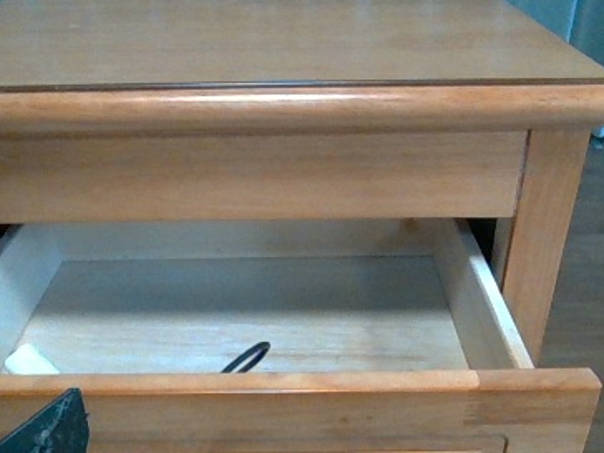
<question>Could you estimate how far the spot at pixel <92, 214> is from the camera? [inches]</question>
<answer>Depth: 16.7 in.</answer>
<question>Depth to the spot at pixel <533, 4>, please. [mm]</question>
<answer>Somewhere near 1562 mm.</answer>
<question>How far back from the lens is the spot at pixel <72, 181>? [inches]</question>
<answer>The camera is 16.3 in from the spot at pixel <72, 181>.</answer>
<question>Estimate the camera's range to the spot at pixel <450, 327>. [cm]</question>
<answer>Around 50.0 cm.</answer>
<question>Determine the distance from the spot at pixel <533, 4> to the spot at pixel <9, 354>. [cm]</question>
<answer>Somewhere around 145.9 cm.</answer>
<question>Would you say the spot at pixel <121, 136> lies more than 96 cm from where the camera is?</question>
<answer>No.</answer>
